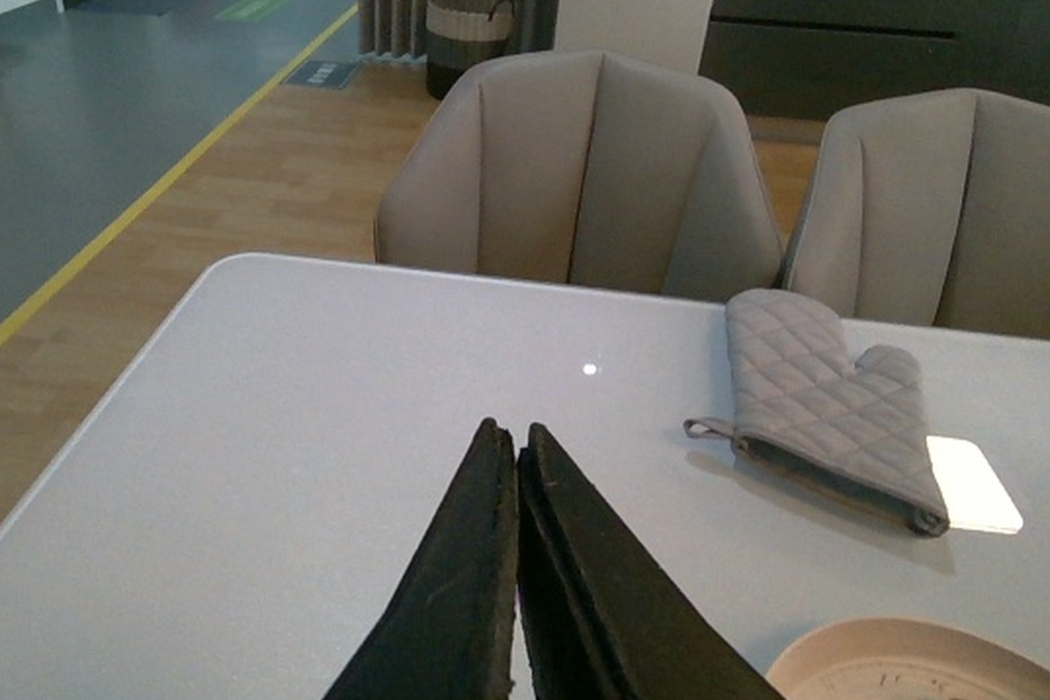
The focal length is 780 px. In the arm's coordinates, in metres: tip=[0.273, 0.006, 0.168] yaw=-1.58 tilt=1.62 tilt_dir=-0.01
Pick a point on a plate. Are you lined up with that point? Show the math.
Plate: pixel (869, 677)
Spot straight below the gripper: below the image
Offset right in the image ≈ 0.243 m
Offset up in the image ≈ 0.203 m
Image right, in the arm's axes = (cos(yaw), sin(yaw)) = (cos(-1.58), sin(-1.58)) = (-0.009, -1.000)
Image up, in the arm's axes = (-sin(yaw), cos(yaw)) = (1.000, -0.009)
Move = offset right · image right + offset up · image up = 0.243 · (-0.009, -1.000) + 0.203 · (1.000, -0.009) = (0.201, -0.245) m
New position = tip + move = (0.273, 0.006) + (0.201, -0.245) = (0.474, -0.239) m
Distance to move = √(0.201² + (-0.245)²) = 0.317 m
Lined up (within 0.02 m)? 0.317 ≥ 0.02, so no
